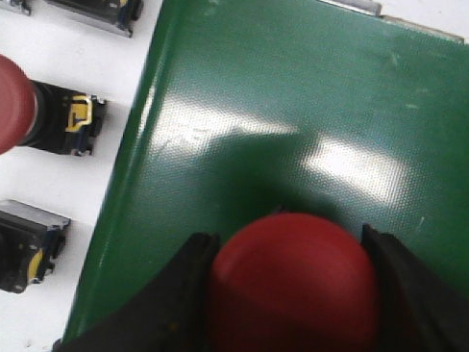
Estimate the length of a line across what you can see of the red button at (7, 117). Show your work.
Actual size ≈ 3.2 cm
Endpoints: (7, 59), (7, 150)
Apparent size = 150 - 59 = 91 px
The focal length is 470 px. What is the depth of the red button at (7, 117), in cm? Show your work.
Distance = focal length · actual size / apparent size = 470 · 3.2 / 91 = 16.5 cm
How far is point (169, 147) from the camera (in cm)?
17.1
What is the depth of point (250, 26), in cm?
17.1
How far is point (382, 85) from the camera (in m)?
0.172
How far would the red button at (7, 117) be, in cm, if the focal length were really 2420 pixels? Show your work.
Distance = focal length · actual size / apparent size = 2420 · 3.2 / 91 = 85.1 cm
